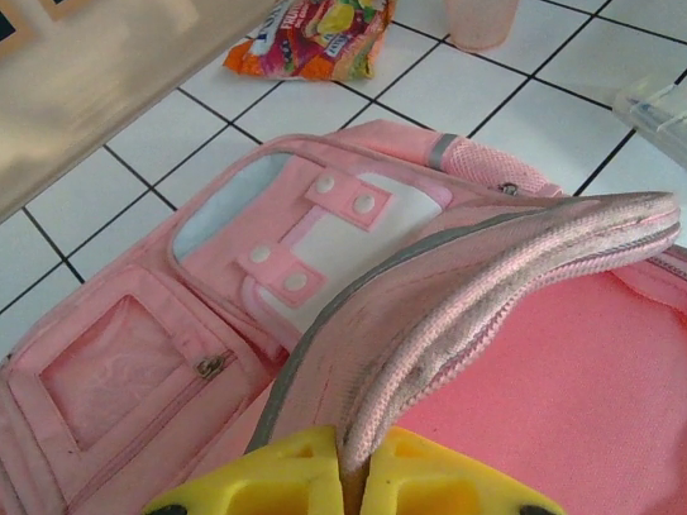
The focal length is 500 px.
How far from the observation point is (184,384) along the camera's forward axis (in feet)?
0.89

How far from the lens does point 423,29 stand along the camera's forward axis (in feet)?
1.68

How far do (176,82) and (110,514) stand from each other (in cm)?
44.9

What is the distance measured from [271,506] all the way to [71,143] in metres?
0.55

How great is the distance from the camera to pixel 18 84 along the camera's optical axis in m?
0.46

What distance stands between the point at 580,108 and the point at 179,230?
336mm

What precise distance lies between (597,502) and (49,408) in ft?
0.92

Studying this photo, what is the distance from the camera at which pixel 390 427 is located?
8.0cm

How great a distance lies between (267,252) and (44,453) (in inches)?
6.40

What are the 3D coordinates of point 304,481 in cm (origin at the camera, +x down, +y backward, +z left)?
(3.2, -7.0, 0.6)

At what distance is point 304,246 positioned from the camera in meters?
0.29

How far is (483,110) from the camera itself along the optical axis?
0.44m

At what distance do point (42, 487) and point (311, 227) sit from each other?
0.20 meters

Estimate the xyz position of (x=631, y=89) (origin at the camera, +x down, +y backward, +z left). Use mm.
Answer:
(-140, -421, -239)

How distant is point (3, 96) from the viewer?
0.46 meters

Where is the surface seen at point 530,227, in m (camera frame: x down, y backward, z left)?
(-0.006, -0.097, -0.036)

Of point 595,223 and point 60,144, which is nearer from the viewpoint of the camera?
point 595,223

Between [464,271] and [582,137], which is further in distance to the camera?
[582,137]

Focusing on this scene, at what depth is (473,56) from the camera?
18.82 inches

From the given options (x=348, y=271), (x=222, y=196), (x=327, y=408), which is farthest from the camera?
(x=222, y=196)

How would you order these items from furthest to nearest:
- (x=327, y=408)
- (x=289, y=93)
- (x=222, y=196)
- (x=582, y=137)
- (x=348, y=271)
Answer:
1. (x=289, y=93)
2. (x=582, y=137)
3. (x=222, y=196)
4. (x=348, y=271)
5. (x=327, y=408)

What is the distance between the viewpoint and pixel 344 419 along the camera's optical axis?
81mm

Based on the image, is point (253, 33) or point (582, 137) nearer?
point (582, 137)
